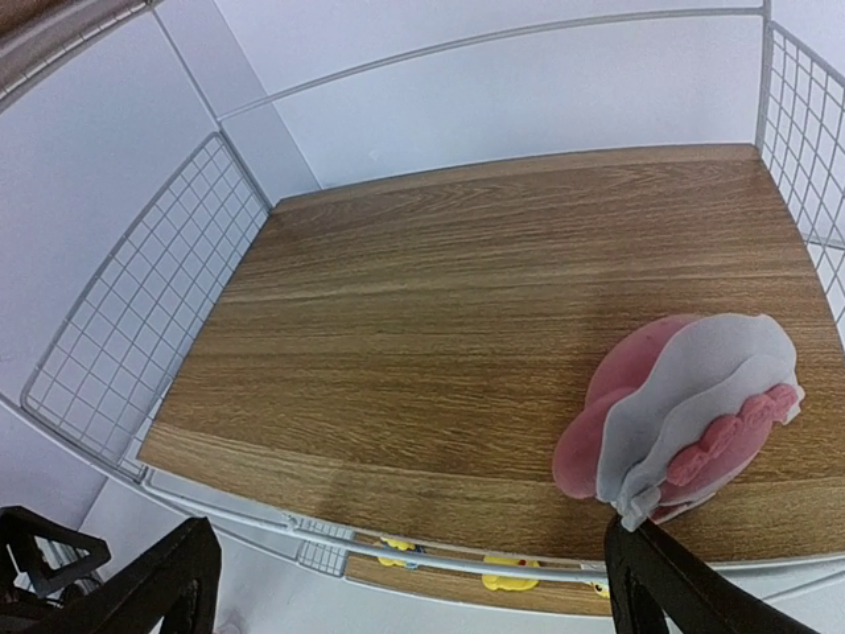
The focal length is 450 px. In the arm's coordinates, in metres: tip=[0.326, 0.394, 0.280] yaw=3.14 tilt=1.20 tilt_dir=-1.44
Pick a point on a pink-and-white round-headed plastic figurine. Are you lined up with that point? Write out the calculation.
Pink-and-white round-headed plastic figurine: pixel (687, 416)
Spot straight below the gripper: (456, 573)
Offset right in the image ≈ 0.059 m
Offset up in the image ≈ 0.007 m
Image right, in the arm's axes = (cos(yaw), sin(yaw)) = (cos(3.14), sin(3.14)) = (-1.000, 0.002)
Image up, in the arm's axes = (-sin(yaw), cos(yaw)) = (-0.002, -1.000)
Move = offset right × image right + offset up × image up = 0.059 × (-1.000, 0.002) + 0.007 × (-0.002, -1.000) = (-0.059, -0.007) m
Target = tip + move = (0.326, 0.394) + (-0.059, -0.007) = (0.267, 0.387) m
Distance to move = √((-0.059)² + (-0.007)²) = 0.059 m
Lined up (within 0.02 m)? 0.059 ≥ 0.02, so no
